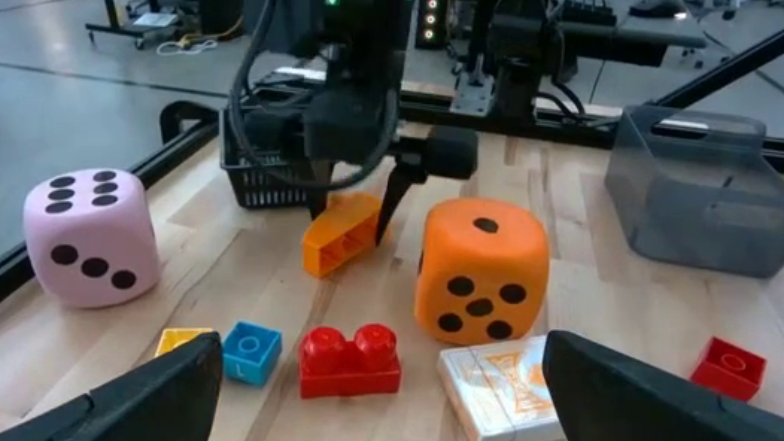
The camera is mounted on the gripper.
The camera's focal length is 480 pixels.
Measured against the claw, the black basket at (261,192) lies left.
The left-right offset of the pink die at (90,231) with respect to the end effector is 18.2 centimetres to the left.
Only counting the approach direction, the black basket at (261,192) is forward of the fingertip plane by 36.8 centimetres.
The pink die at (90,231) appears at a camera distance of 32.4 centimetres.
With respect to the gripper tips, the lateral displacement of the small blue brick at (252,343) is 7.1 centimetres to the left.
